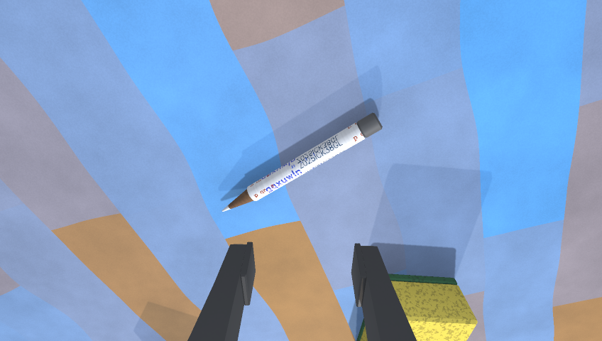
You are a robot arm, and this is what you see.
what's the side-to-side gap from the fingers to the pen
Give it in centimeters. 0.3 centimetres to the right
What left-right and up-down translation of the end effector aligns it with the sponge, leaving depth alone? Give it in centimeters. 9.1 centimetres to the right / 11.6 centimetres down
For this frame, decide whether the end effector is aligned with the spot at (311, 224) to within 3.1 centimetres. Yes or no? no
